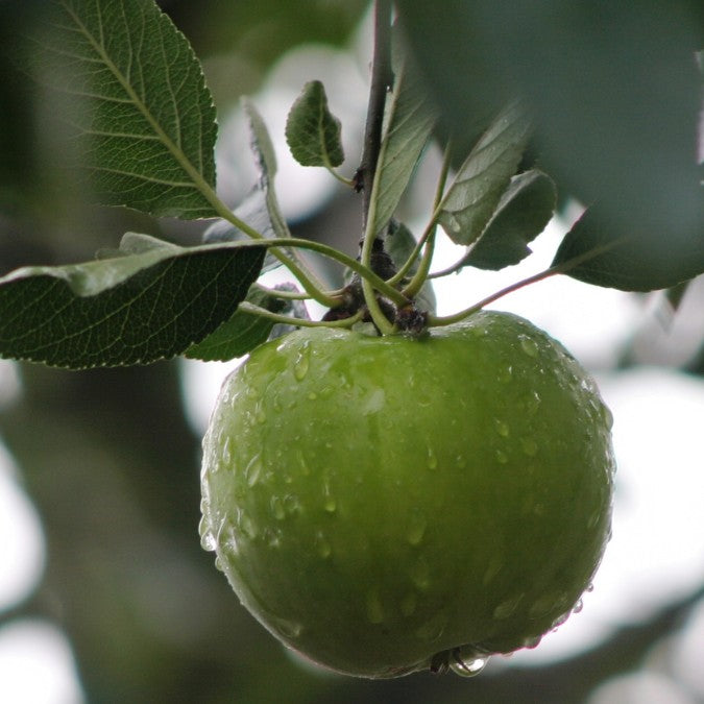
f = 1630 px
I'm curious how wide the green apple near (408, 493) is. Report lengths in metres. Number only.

0.07

